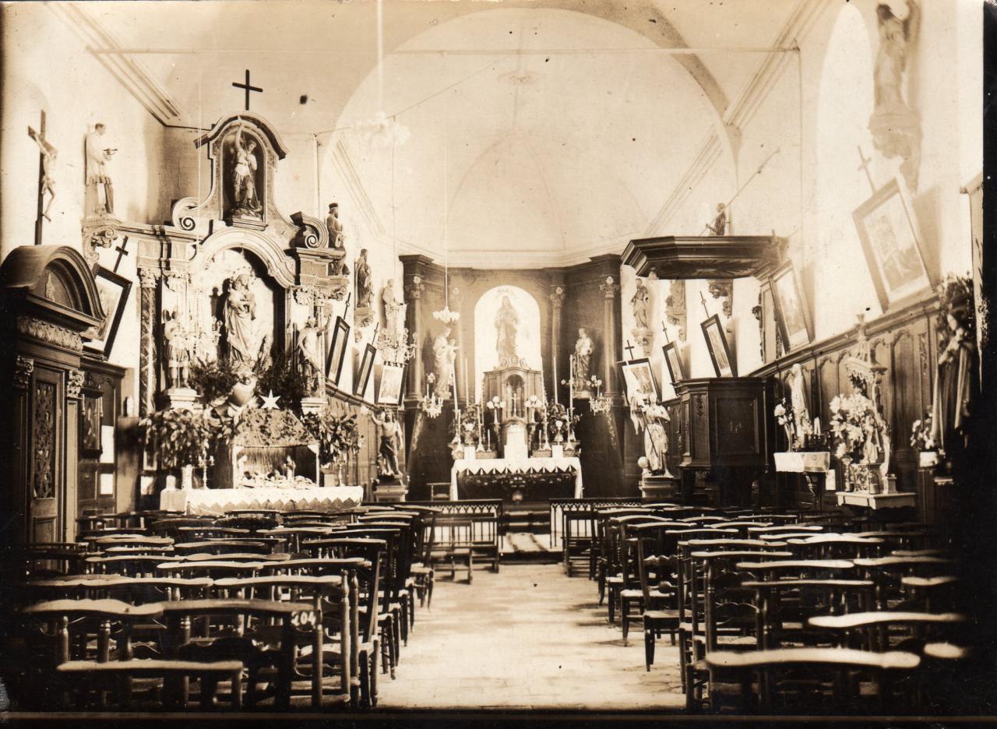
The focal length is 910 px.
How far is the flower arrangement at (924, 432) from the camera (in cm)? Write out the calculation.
Edges: (928, 407), (933, 450)
True size ≈ 36.8 cm
Size in the image = √((933 - 928)² + (450 - 407)²) = 43 px
Depth = focal length × true size / size in the image = 910 × 36.8 / 43 = 778.8 cm
